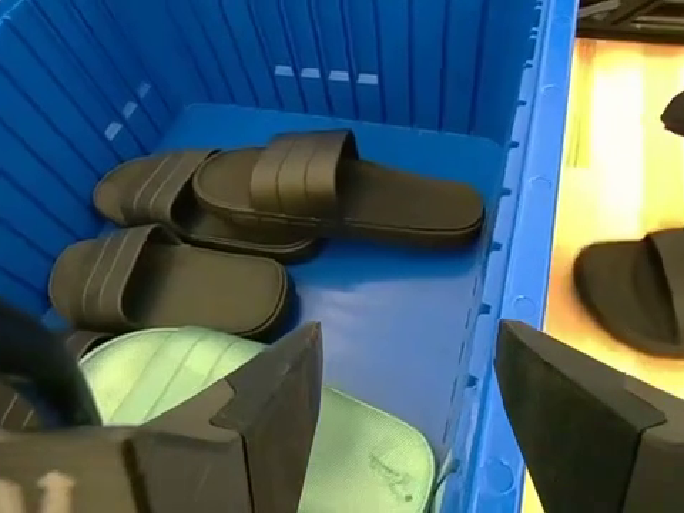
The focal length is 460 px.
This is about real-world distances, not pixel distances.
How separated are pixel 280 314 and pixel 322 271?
6.8 cm

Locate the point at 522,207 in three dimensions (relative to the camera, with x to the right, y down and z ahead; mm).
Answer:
(81, -22, 203)

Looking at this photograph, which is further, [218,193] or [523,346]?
[218,193]

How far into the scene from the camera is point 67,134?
44.7 centimetres

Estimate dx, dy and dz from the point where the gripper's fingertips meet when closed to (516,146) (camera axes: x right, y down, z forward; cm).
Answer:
(7.4, -7.8, 12.7)

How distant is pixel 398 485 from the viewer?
289 millimetres

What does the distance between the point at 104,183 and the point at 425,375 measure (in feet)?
1.20

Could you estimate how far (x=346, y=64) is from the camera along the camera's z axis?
0.47m

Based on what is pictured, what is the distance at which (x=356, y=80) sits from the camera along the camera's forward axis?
1.583ft

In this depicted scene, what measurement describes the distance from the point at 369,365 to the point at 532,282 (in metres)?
0.21

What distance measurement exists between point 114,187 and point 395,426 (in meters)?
0.36

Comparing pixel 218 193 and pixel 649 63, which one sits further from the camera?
pixel 649 63

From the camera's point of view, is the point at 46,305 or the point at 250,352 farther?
the point at 46,305

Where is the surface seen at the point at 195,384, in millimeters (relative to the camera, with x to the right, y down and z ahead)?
(-93, 81, 299)

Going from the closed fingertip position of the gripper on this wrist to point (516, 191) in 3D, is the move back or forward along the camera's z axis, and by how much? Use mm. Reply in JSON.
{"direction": "forward", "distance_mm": 108}

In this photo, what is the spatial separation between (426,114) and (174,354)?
344mm

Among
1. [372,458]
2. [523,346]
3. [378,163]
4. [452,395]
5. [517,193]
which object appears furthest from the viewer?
[378,163]

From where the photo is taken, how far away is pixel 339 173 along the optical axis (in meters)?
0.42

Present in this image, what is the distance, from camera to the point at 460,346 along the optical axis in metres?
0.37

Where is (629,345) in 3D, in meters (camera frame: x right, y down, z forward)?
(0.233, 0.072, 0.357)

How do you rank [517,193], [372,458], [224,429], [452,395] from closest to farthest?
1. [224,429]
2. [517,193]
3. [372,458]
4. [452,395]

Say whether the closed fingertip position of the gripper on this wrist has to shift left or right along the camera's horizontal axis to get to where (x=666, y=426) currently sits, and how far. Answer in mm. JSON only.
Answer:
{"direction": "right", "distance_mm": 25}

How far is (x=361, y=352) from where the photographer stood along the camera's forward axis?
0.38 meters

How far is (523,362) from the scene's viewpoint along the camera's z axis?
87 millimetres

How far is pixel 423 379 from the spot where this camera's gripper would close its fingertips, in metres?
0.27

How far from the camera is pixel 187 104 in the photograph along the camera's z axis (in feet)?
1.92

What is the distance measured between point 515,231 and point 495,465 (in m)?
0.10
